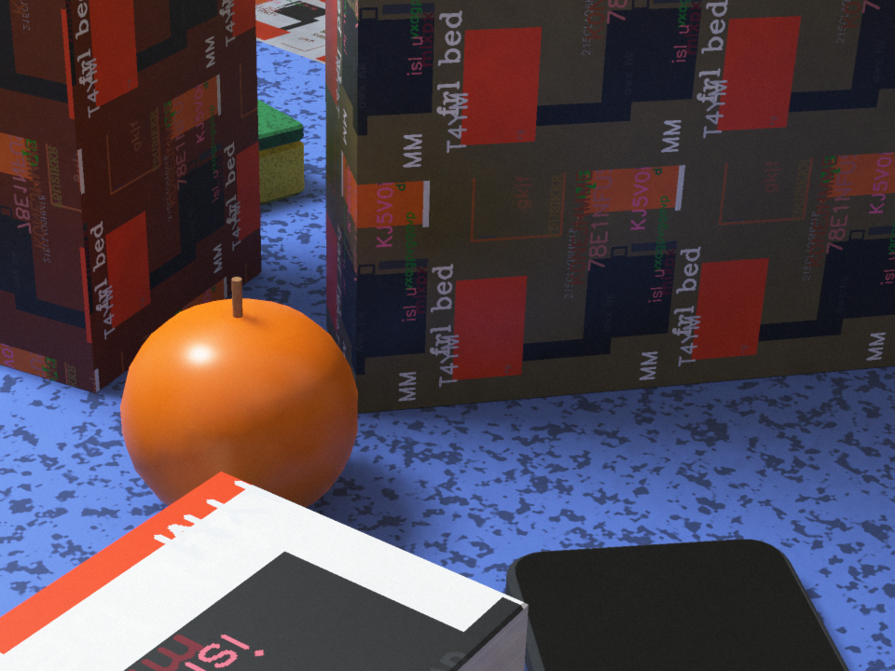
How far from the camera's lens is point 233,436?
16.20 inches

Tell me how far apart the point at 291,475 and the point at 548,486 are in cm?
8.0

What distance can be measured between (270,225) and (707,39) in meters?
0.20

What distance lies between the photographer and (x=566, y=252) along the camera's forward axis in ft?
1.59

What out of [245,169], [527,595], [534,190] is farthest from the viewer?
[245,169]

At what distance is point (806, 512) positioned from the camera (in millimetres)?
458

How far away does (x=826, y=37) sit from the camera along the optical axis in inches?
18.52

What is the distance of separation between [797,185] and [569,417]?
0.09 metres

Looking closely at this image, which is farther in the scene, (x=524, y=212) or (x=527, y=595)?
(x=524, y=212)

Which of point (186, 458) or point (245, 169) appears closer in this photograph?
point (186, 458)

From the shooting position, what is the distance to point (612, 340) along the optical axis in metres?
0.50

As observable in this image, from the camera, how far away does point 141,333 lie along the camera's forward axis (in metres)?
0.51

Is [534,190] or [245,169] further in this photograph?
[245,169]

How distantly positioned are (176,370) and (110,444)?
0.07 m

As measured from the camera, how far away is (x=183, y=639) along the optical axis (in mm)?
345

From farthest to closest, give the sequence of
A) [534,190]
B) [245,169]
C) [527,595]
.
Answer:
[245,169], [534,190], [527,595]

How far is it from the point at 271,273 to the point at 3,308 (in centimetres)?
10.1

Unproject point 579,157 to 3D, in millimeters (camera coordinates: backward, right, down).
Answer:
(-471, 36, -49)

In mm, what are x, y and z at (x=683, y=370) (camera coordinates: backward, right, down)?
(-512, 70, 10)

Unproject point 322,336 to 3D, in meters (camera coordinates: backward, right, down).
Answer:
(-0.434, -0.032, 0.000)

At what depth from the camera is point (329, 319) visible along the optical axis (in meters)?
0.53

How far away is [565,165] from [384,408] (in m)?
0.09

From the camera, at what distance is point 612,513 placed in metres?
0.46
